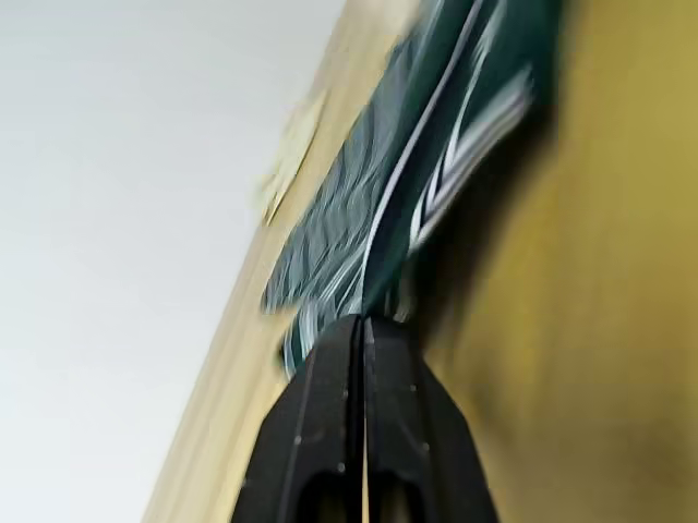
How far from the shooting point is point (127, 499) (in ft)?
1.786

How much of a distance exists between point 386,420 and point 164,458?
0.675 meters

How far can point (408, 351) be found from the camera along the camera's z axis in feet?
0.234

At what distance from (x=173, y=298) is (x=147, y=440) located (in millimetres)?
246

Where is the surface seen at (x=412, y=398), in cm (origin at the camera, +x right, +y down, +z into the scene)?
(1.1, 2.1, 6.1)

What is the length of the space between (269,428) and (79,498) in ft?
2.235

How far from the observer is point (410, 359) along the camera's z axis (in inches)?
2.73

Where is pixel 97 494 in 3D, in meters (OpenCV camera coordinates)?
(-0.411, 0.336, 0.520)

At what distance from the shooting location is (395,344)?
73mm

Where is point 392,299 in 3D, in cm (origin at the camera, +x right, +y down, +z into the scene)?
(1.0, 0.4, 9.1)

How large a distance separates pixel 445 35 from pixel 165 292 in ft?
1.981

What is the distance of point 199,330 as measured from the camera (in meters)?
0.607

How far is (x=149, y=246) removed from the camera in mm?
570

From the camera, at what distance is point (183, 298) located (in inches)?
23.50

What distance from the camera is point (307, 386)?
65 mm

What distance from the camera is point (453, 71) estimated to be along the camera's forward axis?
0.343 feet
